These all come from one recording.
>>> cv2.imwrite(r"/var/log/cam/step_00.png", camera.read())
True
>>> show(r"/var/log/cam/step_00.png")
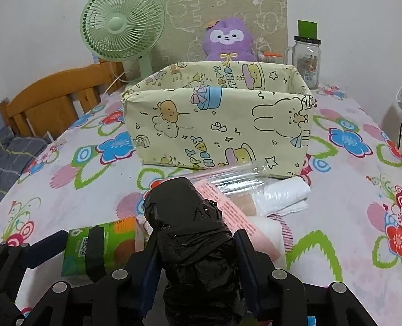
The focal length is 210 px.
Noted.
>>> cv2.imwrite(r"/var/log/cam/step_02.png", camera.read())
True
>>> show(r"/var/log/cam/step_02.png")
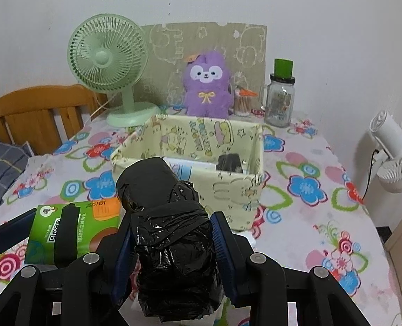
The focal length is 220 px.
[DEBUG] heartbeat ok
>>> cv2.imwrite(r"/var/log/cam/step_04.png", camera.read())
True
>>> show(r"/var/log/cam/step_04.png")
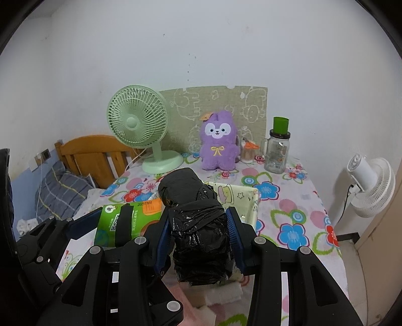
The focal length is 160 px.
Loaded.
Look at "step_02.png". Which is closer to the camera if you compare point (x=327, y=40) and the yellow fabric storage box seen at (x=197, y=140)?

The yellow fabric storage box seen at (x=197, y=140).

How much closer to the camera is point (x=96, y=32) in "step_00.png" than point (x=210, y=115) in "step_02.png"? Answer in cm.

20.5 centimetres.

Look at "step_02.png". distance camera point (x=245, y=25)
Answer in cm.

55.0 centimetres.

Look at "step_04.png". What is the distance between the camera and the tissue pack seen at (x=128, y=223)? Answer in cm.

12.7 centimetres.

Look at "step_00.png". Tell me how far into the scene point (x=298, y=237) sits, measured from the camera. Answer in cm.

15.7 centimetres.

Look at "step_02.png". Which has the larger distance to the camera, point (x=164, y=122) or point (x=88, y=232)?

Point (x=164, y=122).

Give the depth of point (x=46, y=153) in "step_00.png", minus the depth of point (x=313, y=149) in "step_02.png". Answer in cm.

-13.9 centimetres.

